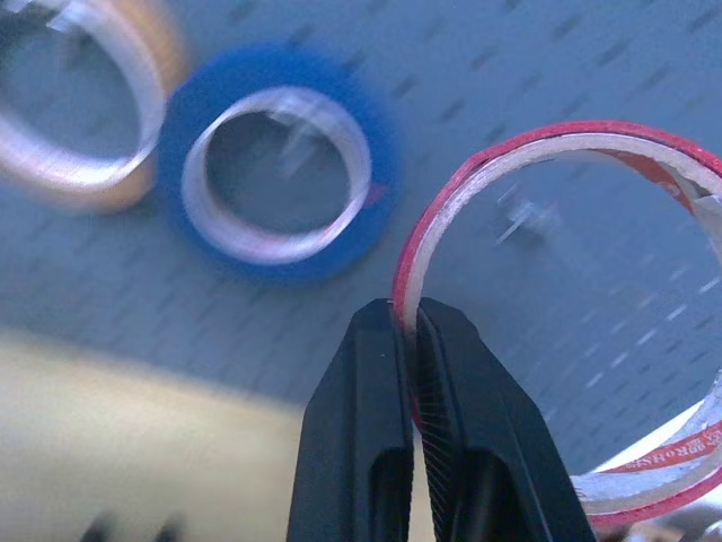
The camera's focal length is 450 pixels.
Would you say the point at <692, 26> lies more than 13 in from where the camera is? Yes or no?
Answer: No
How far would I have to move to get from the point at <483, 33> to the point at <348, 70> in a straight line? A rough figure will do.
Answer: That's roughly 2 in.
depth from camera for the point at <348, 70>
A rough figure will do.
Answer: Its depth is about 7 in.
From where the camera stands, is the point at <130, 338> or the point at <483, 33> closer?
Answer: The point at <483, 33> is closer to the camera.
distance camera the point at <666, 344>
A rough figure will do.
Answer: I'd say 11 in.
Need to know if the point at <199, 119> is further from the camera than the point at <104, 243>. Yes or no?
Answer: No
